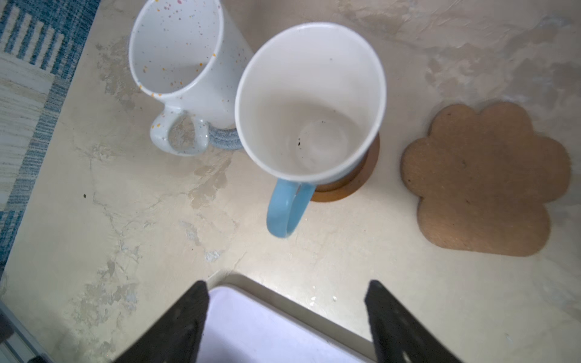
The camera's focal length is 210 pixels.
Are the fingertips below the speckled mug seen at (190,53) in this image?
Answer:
Yes.
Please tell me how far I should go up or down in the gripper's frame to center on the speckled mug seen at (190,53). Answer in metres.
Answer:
It's 0.101 metres up in the gripper's frame.
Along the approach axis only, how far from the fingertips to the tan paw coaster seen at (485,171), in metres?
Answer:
0.094 metres in the pointing direction.
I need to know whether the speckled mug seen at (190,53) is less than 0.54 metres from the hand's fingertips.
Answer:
Yes
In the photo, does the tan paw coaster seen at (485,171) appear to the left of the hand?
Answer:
No
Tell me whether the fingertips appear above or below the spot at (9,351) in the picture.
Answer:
The fingertips appear above the spot at (9,351) in the picture.
